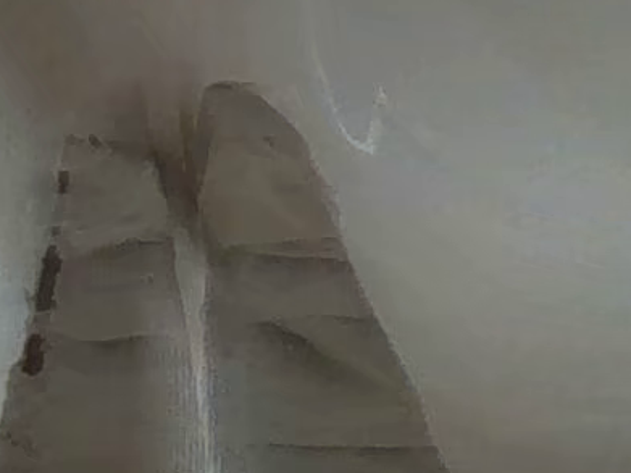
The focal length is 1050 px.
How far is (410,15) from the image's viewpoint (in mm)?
167

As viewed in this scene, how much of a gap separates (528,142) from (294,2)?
52mm

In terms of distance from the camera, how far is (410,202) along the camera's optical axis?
17.9 centimetres

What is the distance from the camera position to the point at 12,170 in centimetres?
14.1

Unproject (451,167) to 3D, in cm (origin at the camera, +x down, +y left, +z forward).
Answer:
(-1.2, -2.1, 18.0)

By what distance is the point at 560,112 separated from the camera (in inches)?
7.33

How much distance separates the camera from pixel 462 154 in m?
0.180

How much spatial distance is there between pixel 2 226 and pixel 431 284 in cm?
7.5

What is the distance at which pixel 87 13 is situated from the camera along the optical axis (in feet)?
0.447

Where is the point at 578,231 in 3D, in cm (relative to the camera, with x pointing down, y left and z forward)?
(-0.1, -4.4, 19.5)

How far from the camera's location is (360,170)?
172mm

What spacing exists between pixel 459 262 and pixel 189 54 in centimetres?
6.5

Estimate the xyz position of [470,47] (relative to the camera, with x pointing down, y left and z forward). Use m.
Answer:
(-0.030, -0.024, 0.175)

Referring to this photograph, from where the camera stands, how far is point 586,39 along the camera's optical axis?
18.3cm

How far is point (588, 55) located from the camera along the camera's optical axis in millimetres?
185
